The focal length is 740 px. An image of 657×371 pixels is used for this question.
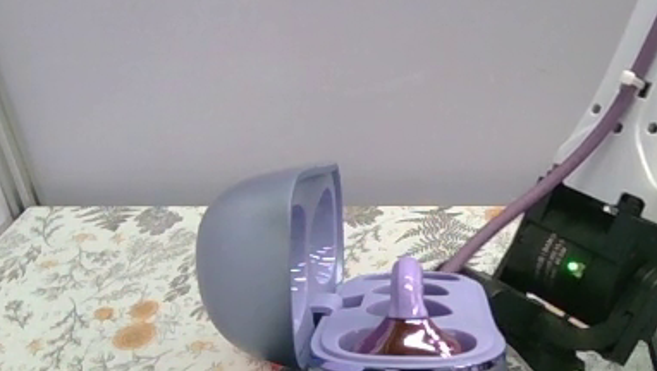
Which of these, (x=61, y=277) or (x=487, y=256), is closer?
(x=487, y=256)

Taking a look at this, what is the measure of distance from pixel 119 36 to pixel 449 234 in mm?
426

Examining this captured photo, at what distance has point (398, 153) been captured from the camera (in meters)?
0.881

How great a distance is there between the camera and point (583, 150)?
0.365m

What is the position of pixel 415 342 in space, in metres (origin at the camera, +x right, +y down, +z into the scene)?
(0.012, 0.021, 0.096)

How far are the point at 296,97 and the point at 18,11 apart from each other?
31.5 cm

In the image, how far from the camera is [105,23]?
34.15 inches

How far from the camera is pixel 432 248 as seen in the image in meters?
0.784

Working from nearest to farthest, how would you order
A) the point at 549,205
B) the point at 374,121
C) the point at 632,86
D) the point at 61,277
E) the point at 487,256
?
the point at 632,86, the point at 549,205, the point at 487,256, the point at 61,277, the point at 374,121

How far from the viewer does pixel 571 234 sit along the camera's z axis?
365 mm

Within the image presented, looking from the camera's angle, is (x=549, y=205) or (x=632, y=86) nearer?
(x=632, y=86)

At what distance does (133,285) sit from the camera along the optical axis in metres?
0.783

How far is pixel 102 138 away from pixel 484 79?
0.460 m

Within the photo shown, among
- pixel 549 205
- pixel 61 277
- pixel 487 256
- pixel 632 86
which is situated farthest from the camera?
pixel 61 277

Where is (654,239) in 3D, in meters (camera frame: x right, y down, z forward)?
(0.162, 0.026, 0.349)

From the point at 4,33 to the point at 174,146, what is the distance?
0.712 ft

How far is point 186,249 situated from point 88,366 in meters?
0.192

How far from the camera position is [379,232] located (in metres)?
0.824

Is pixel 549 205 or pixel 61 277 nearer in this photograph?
pixel 549 205

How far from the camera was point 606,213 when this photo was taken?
0.358 m

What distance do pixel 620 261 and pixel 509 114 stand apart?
1.669 feet

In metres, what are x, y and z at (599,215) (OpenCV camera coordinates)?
(0.137, 0.015, 0.360)

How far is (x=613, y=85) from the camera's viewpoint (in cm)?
36.5
